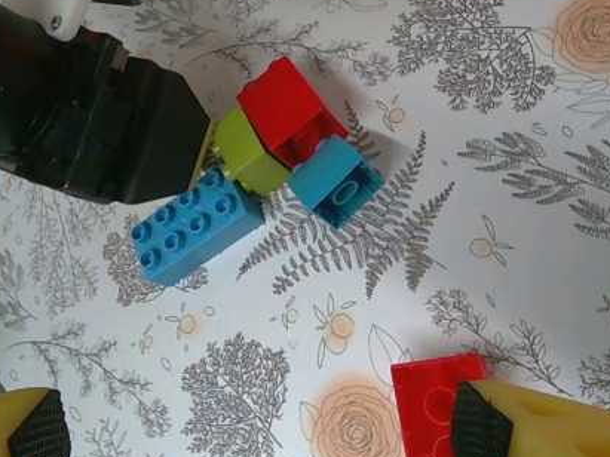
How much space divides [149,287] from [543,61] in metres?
0.22

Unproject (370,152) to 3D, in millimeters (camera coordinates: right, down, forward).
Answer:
(30, -36, 274)

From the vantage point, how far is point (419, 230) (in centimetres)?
25.5

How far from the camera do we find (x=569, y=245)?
0.754 feet

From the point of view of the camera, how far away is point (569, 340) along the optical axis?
0.22m

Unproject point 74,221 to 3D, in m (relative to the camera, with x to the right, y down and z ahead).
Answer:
(-0.141, -0.004, 0.343)

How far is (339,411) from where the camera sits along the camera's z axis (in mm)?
249

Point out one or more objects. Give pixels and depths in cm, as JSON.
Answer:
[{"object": "red brick", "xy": [426, 428], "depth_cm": 21.3}]

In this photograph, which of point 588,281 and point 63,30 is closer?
point 63,30

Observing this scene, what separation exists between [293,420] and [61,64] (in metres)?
0.18

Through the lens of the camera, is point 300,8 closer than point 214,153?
No

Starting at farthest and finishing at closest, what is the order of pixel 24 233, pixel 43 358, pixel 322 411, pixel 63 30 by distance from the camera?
1. pixel 24 233
2. pixel 43 358
3. pixel 322 411
4. pixel 63 30

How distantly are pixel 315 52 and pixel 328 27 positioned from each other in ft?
0.05

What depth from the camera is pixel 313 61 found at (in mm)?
301

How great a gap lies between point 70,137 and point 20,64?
0.103 ft

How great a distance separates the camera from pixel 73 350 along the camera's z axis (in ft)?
1.04

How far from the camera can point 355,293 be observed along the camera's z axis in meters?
0.26

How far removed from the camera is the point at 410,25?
0.28 meters
